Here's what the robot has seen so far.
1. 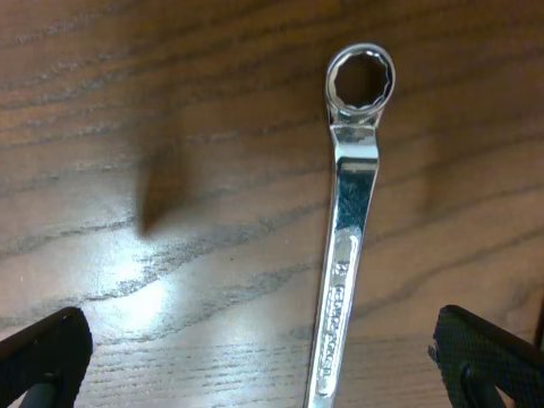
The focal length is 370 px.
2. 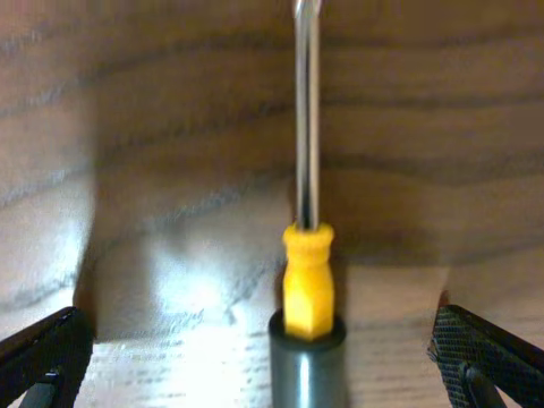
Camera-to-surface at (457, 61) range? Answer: 7.7cm
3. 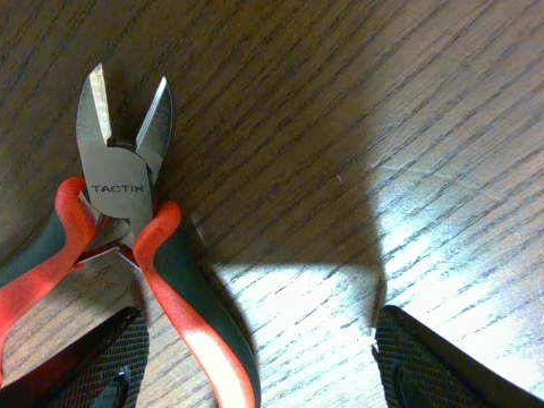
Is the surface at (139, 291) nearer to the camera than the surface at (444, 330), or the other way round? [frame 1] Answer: The surface at (444, 330)
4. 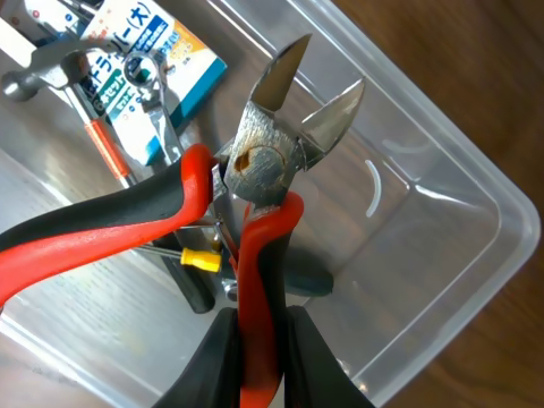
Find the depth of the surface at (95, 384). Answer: 27.3cm
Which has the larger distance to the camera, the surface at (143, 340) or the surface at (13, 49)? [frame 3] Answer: The surface at (143, 340)
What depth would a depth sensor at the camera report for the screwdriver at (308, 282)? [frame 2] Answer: 7.9cm
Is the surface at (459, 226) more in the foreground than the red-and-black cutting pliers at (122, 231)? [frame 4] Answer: No
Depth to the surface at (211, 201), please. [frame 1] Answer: 11.4cm
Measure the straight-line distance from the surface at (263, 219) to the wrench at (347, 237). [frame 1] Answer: 2.7cm
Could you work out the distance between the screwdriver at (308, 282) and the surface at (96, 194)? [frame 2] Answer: 5.2cm
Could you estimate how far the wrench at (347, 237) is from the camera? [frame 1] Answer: 10.6cm
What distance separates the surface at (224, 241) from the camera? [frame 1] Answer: 11.9cm
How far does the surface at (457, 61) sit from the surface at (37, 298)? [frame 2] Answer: 11.3cm
